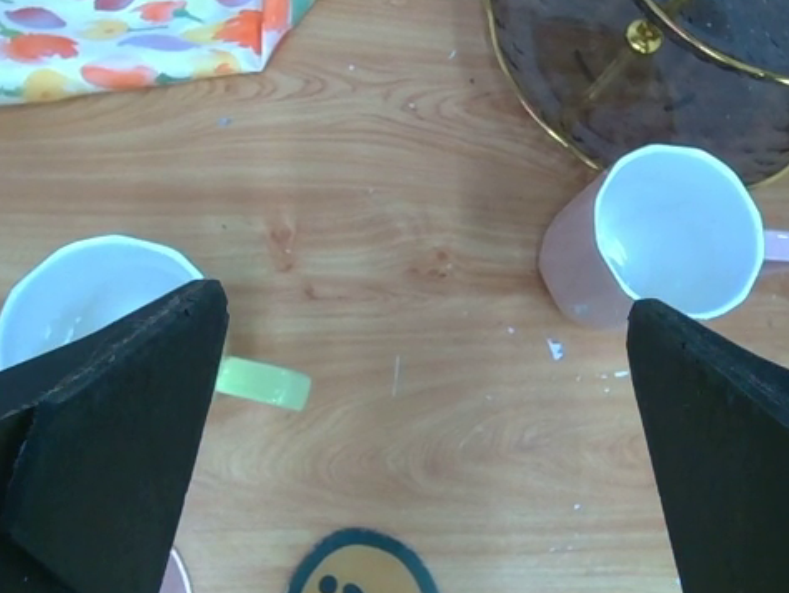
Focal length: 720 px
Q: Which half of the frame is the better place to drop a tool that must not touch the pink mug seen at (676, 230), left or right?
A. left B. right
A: A.
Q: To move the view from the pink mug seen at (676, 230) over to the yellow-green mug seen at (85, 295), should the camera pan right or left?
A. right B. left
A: B.
